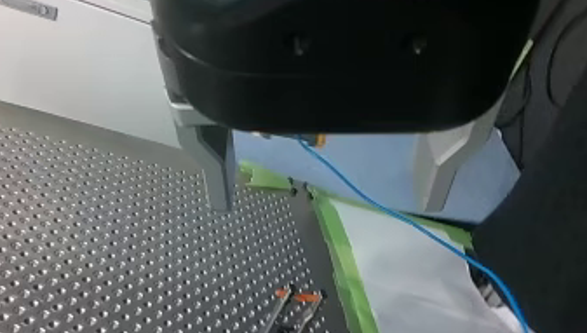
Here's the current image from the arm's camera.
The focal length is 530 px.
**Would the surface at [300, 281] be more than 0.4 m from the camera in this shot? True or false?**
true

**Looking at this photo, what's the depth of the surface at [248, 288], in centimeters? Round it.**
60 cm

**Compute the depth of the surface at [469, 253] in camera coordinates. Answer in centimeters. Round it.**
94 cm

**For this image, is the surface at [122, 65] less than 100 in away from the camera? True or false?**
true

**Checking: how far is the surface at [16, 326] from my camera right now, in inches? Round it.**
17 in

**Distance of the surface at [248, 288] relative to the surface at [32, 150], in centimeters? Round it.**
32 cm

